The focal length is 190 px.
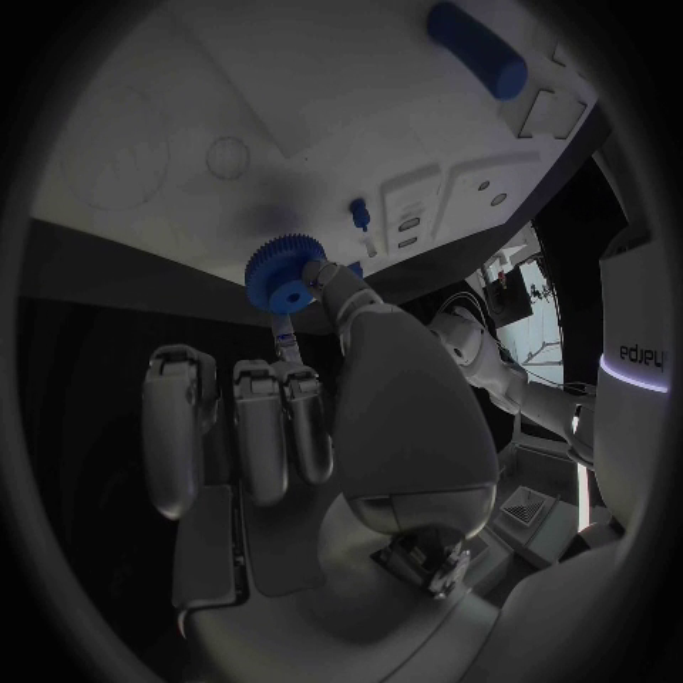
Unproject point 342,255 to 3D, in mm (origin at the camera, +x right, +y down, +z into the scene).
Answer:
(8, -79, 211)

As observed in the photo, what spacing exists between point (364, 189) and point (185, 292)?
0.185m

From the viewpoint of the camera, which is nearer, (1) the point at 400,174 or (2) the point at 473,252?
(1) the point at 400,174

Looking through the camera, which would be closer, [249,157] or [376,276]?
[249,157]

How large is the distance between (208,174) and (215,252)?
6.6 centimetres

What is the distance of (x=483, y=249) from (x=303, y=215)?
40.1 cm

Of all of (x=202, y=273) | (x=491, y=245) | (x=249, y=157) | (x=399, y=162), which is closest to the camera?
(x=249, y=157)

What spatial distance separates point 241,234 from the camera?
0.127 meters

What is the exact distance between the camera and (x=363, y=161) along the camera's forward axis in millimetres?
102

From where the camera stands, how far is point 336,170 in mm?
104

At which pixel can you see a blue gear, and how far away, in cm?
(281, 275), 12.1 cm

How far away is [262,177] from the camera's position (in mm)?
91

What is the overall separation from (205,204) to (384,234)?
0.538 feet

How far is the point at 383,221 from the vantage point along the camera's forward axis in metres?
0.165

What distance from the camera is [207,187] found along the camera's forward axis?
0.261 feet

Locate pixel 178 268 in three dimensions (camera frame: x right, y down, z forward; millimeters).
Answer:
(-131, -50, 125)

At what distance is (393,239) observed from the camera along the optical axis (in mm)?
194

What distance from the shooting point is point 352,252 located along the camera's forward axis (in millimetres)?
212
